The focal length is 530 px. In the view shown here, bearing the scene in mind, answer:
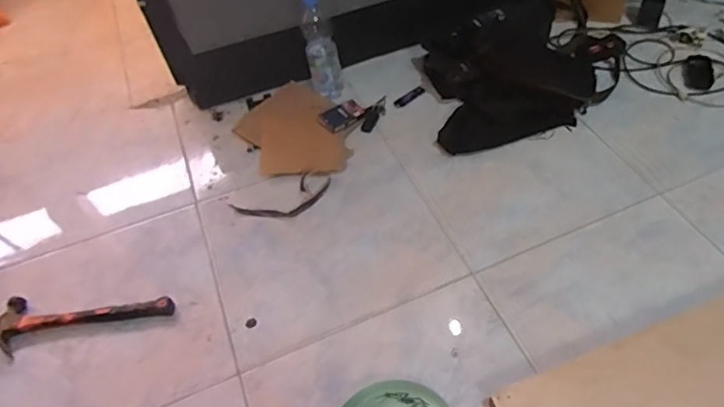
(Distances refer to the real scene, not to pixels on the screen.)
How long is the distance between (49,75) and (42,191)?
1.624 ft

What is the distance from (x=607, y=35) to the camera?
4.166 ft

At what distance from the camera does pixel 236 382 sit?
2.704ft

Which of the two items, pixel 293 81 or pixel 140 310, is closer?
pixel 140 310

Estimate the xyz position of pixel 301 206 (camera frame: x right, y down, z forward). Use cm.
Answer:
(-11.0, 0.7, 104.4)

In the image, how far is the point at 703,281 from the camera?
0.791 metres

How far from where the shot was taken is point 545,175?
0.998 metres

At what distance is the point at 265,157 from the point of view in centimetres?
114.6

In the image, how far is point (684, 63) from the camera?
45.69 inches

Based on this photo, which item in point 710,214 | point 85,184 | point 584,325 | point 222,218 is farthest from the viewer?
point 85,184

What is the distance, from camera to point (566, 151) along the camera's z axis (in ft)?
3.393

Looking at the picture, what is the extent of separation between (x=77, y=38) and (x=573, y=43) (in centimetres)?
137.9

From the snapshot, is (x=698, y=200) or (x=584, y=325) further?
(x=698, y=200)

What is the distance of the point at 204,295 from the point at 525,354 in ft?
1.756

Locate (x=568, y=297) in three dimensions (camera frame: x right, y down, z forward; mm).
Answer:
(331, 150, 813)

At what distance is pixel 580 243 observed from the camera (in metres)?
0.880

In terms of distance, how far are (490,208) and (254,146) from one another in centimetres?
52.1

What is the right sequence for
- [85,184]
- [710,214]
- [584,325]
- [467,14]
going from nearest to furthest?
[584,325]
[710,214]
[85,184]
[467,14]

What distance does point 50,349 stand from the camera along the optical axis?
91.9cm

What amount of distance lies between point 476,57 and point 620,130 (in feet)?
1.145

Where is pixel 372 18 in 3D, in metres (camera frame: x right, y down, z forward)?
(0.032, -0.436, 1.288)

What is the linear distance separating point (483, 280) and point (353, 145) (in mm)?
429
